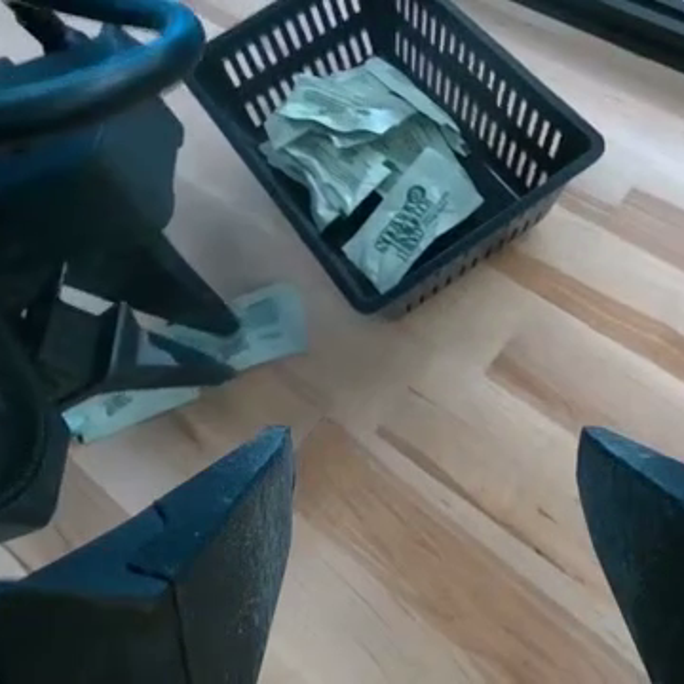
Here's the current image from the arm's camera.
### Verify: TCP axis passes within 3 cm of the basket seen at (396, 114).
No.

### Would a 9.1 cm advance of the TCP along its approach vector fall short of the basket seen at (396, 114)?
Yes.

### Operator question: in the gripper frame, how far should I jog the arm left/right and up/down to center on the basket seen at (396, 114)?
0.7 cm to the left and 5.4 cm up.

